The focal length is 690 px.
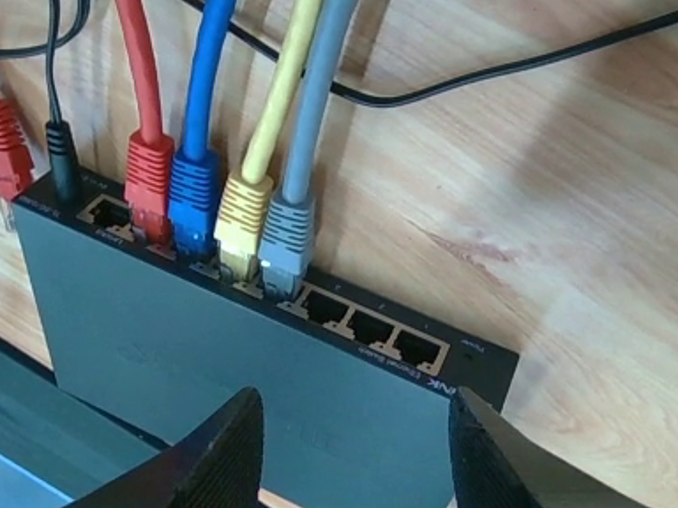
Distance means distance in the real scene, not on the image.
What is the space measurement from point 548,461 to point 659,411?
108 mm

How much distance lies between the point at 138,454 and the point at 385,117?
0.816 feet

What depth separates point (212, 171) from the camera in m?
0.187

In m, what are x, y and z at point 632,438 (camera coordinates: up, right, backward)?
(-0.055, 0.088, -0.197)

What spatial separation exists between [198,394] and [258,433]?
0.352 feet

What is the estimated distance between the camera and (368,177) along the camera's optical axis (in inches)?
7.13

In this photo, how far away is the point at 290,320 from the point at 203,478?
104 mm

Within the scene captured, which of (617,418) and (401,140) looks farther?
(617,418)

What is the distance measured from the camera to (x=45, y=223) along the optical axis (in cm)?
21.2

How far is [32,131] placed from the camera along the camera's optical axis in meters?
0.227

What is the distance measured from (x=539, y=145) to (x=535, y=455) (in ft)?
0.260

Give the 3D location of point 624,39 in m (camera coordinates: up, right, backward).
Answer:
(0.042, 0.055, -0.134)

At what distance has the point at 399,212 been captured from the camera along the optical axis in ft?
0.603

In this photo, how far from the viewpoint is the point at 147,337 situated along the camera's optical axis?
228 millimetres

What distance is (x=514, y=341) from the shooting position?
19.4cm

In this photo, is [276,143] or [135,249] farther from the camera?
[135,249]

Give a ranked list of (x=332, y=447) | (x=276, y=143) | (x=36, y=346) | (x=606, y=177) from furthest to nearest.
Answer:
(x=36, y=346) → (x=332, y=447) → (x=276, y=143) → (x=606, y=177)

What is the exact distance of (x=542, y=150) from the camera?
0.156 m

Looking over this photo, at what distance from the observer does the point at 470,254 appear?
18.2 centimetres

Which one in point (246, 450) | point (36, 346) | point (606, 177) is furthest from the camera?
point (36, 346)

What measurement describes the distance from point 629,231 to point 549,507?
9.7 centimetres

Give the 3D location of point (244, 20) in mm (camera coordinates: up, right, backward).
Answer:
(56, -22, -168)

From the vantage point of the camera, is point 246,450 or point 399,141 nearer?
point 246,450
